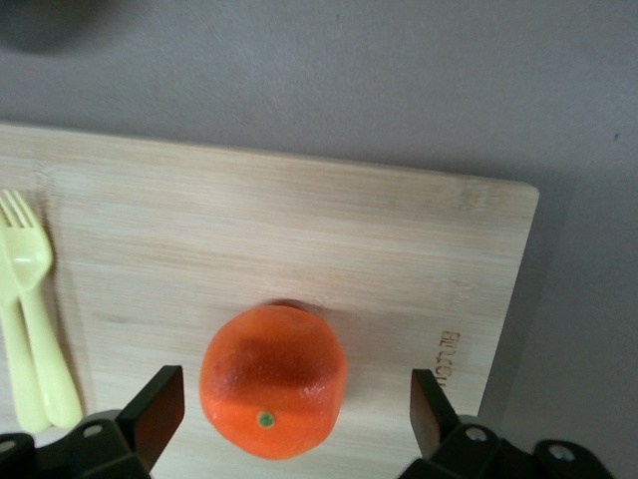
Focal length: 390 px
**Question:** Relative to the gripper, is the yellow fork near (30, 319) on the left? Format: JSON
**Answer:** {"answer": true}

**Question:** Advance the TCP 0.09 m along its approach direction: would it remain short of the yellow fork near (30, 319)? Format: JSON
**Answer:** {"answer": false}

